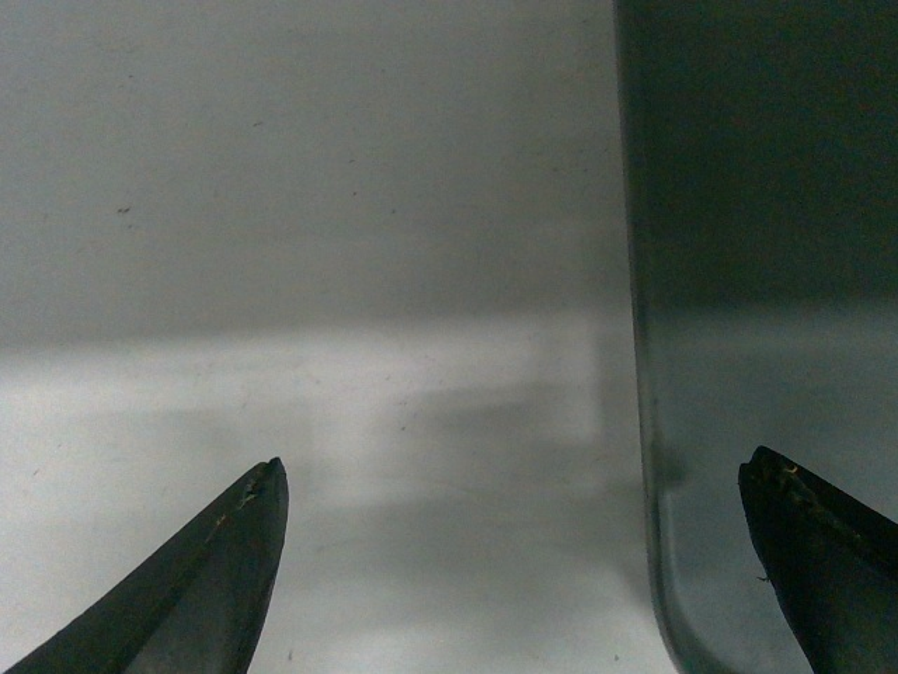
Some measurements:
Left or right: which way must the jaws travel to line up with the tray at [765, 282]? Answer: Going by the photo, right.
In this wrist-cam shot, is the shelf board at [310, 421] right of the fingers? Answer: no
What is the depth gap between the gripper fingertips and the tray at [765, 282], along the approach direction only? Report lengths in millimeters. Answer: Roughly 34 millimeters ahead of the tips.
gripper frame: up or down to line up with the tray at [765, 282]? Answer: Move the gripper up.
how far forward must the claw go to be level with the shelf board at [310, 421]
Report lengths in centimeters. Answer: Close to 2.0 centimeters.
